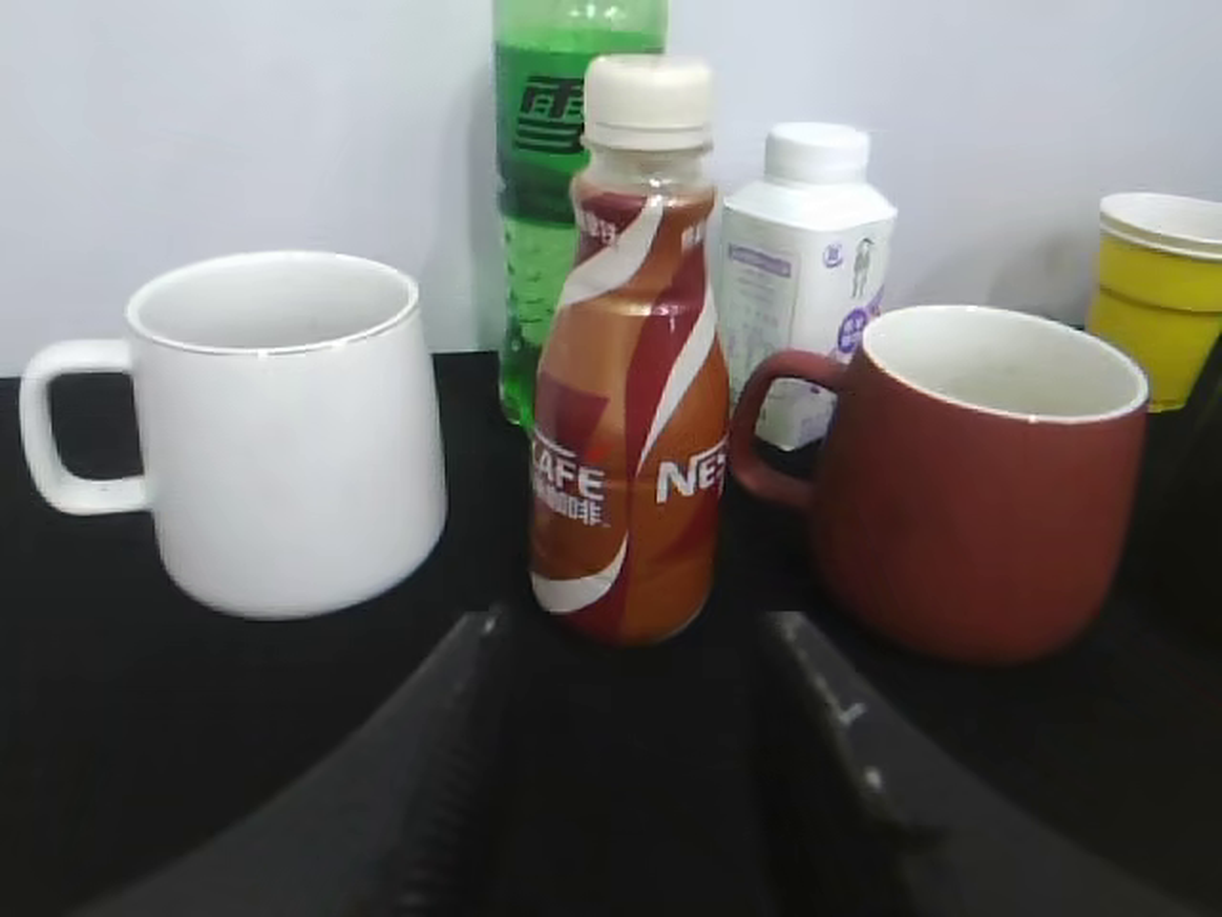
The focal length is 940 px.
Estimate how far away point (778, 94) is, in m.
0.430
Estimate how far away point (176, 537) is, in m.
0.274
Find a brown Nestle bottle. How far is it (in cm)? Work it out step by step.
Location: (632, 365)
Opposite edges: (619, 642), (649, 56)
Apparent size = sqrt((649 - 619)^2 + (642 - 56)^2) = 587 px
Real size: about 15.6 cm
Depth = focal length * real size / apparent size = 940 * 15.6 / 587 = 25.0 cm
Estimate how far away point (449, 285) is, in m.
0.437
